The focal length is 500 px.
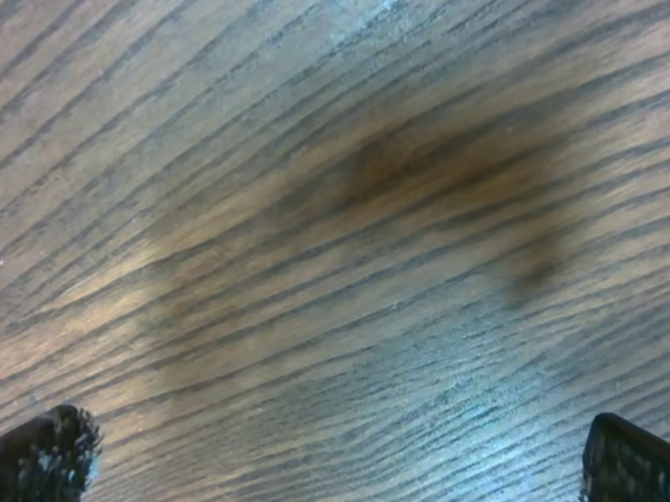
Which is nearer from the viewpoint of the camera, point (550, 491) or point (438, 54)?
point (438, 54)

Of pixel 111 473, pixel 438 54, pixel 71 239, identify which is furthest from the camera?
pixel 111 473

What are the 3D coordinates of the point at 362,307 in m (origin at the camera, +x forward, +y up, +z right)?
(0.129, -0.014, 0.007)

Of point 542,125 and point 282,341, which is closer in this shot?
point 542,125

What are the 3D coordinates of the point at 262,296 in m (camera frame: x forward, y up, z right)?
(0.131, -0.012, -0.019)

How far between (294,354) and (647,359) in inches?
3.56

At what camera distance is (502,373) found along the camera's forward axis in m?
0.129

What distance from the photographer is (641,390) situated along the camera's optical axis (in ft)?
0.413

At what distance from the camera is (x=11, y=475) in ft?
0.238

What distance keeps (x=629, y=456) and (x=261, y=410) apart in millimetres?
93

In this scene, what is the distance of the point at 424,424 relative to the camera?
0.137 metres

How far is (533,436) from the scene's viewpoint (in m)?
0.134

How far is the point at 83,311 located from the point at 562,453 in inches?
5.42

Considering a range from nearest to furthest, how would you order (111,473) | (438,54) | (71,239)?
(438,54), (71,239), (111,473)

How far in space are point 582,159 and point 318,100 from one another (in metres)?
0.062

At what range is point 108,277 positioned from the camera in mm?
135

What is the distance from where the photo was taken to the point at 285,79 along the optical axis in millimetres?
115

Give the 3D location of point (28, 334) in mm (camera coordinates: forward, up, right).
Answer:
(144, -24, -88)

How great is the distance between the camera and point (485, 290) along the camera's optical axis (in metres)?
0.123

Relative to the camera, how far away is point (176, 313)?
0.446 feet

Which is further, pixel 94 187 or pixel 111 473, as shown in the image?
pixel 111 473

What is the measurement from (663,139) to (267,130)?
0.293 feet

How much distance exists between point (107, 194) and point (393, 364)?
86 mm
